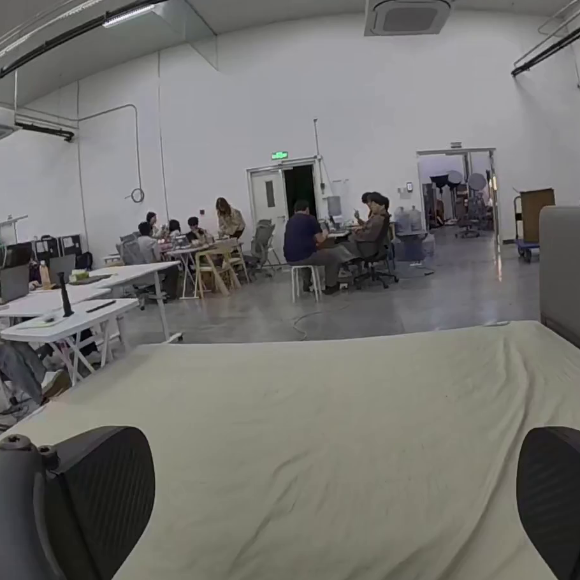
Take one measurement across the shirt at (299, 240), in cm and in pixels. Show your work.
Physical span: about 60.4 cm
Edges: (293, 263), (307, 213)
Span in the image = sqrt((307 - 293)^2 + (263 - 213)^2) = 52 px
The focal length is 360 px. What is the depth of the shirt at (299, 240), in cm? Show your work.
Depth = focal length * physical span / span in the image = 360 * 60.4 / 52 = 418.2 cm
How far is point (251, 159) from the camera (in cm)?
717.9
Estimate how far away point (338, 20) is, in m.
6.625
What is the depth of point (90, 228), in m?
7.616
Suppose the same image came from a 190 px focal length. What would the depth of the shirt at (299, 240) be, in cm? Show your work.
Depth = focal length * physical span / span in the image = 190 * 60.4 / 52 = 220.7 cm
